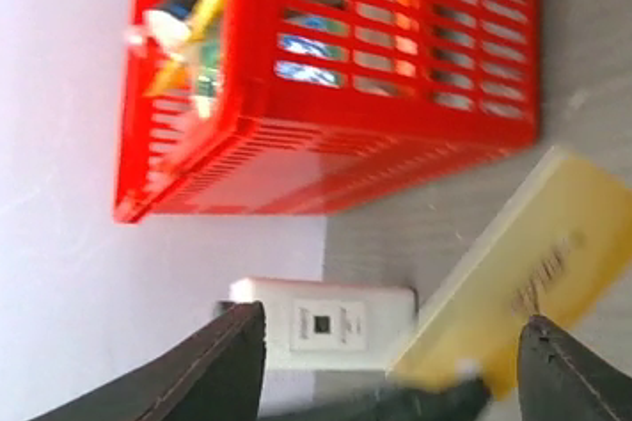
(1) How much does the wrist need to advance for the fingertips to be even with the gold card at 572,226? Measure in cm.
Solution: 4.8
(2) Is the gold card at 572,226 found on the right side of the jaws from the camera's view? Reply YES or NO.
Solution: YES.
